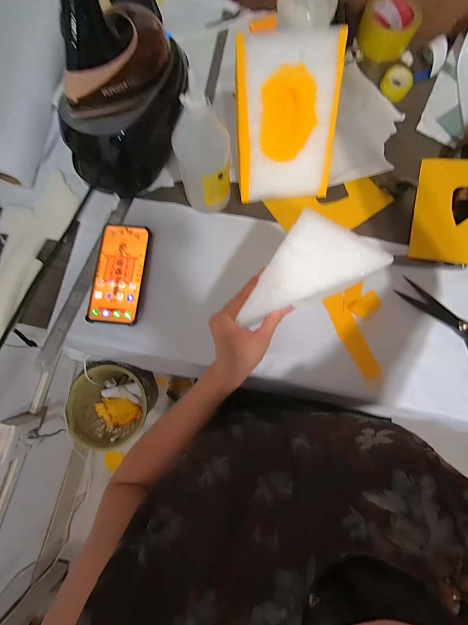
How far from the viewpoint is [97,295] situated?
0.405 metres

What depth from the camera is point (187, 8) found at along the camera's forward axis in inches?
19.76

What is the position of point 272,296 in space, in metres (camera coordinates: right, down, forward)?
(0.041, -0.017, 0.269)

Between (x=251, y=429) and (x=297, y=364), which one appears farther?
(x=297, y=364)

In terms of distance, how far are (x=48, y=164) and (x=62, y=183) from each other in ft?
0.146

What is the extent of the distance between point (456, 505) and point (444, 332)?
1.070 ft

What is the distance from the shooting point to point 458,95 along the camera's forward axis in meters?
0.490

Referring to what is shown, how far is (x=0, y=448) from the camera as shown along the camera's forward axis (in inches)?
23.63

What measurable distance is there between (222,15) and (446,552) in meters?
0.836

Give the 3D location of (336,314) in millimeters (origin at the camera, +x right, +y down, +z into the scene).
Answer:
(168, 3, 417)

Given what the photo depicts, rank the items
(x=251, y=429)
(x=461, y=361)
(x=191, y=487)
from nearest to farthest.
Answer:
(x=191, y=487) < (x=251, y=429) < (x=461, y=361)

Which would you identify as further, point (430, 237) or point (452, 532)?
point (430, 237)

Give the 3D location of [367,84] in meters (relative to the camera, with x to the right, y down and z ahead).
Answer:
(0.254, -0.434, 0.489)

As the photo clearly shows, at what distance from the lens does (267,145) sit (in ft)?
1.261

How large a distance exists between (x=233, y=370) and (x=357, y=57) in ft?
2.112

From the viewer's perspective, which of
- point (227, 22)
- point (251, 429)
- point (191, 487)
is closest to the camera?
point (191, 487)

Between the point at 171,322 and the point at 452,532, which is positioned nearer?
the point at 452,532

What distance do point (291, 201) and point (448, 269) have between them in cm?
28.5

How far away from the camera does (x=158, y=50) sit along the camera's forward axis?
0.419m

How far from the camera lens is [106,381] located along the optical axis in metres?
0.967

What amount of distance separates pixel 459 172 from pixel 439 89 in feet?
0.628

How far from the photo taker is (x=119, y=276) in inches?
16.20

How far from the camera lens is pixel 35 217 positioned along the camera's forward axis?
43.8 cm
